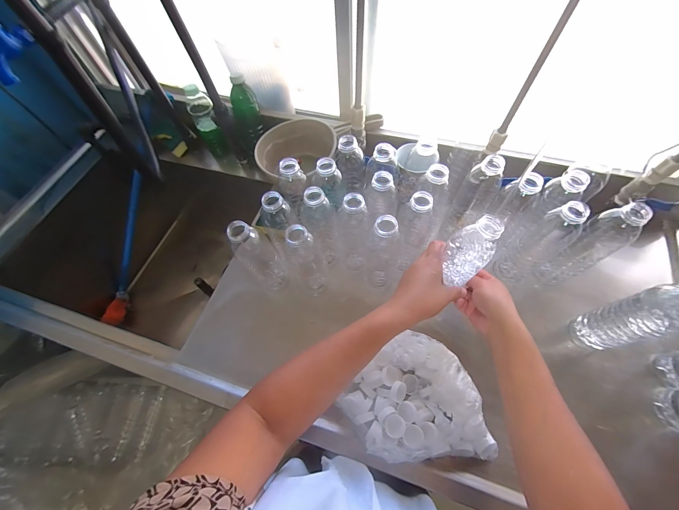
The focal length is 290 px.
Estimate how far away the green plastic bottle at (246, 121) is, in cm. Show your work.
Edges: (231, 73), (253, 160)
Physical span ≈ 21.2 cm
Apparent span = √((253 - 231)² + (160 - 73)²) = 90 px
Depth = focal length × physical span / apparent span = 290 × 21.2 / 90 = 68.3 cm
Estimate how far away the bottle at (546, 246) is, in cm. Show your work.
Edges: (492, 273), (588, 206)
Physical span ≈ 20.2 cm
Apparent span = √((588 - 492)² + (273 - 206)²) = 117 px
Depth = focal length × physical span / apparent span = 290 × 20.2 / 117 = 50.1 cm
